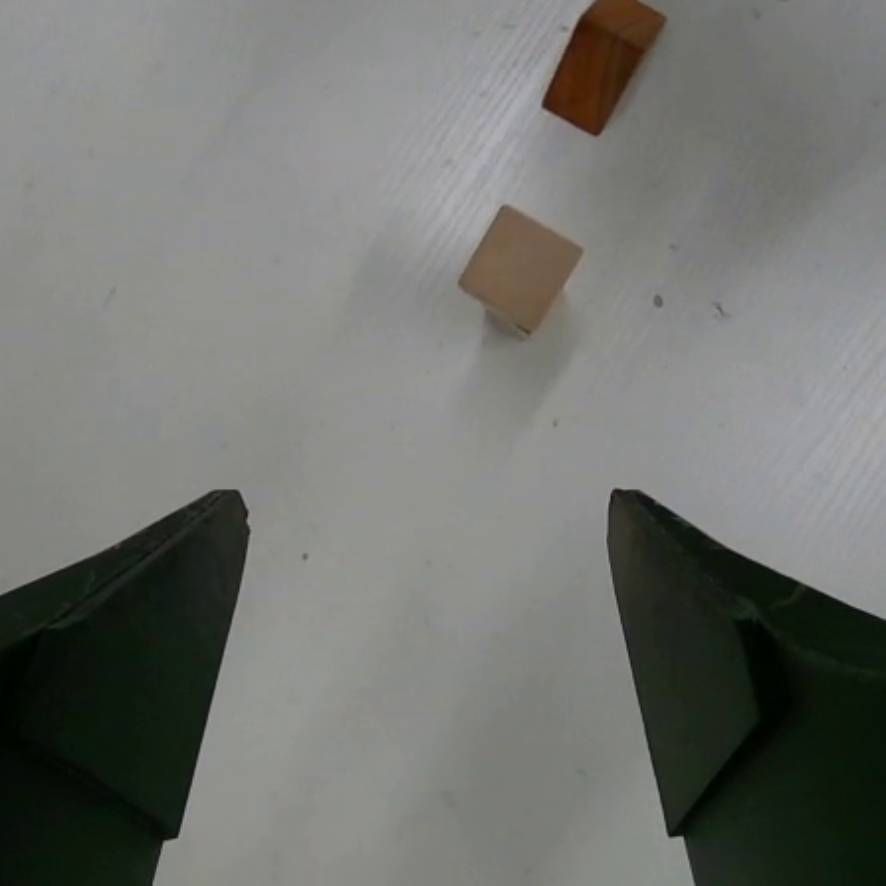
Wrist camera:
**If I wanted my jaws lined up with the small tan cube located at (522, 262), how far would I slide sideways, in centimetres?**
right 2.9

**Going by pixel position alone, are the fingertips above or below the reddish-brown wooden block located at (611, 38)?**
Below

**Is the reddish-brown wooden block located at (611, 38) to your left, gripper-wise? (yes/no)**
No

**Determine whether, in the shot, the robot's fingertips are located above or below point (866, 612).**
Above

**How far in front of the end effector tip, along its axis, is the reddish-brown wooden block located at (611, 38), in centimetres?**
23.5

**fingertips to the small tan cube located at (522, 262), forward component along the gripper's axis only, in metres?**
0.112

